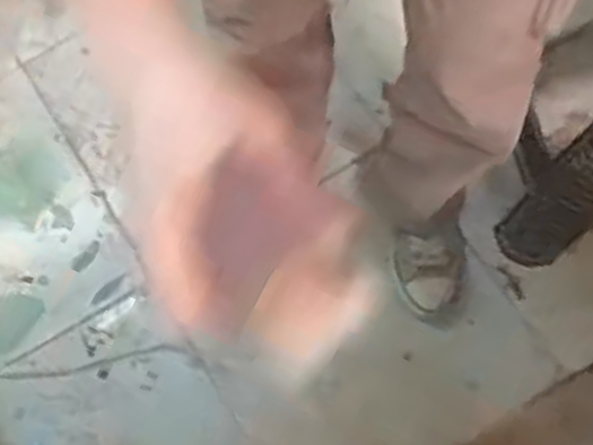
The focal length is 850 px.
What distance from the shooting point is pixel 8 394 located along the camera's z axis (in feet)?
3.56

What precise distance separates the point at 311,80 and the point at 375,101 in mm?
268

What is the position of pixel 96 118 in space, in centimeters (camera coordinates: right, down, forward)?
(-29.0, -15.1, 121.0)

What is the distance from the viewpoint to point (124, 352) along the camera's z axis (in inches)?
44.48

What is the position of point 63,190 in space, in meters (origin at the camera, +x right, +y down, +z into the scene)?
(-0.332, -0.047, 1.185)

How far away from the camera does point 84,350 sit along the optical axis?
3.683 feet

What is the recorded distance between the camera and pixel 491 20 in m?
0.72

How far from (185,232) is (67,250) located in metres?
0.81

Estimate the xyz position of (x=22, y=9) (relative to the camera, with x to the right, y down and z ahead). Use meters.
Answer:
(-0.422, -0.328, 1.274)

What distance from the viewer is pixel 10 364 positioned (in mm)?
1105

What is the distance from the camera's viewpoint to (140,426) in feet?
3.60

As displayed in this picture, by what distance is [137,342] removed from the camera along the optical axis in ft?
3.73

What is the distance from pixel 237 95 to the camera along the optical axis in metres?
0.41

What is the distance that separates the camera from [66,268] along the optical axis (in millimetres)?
1156
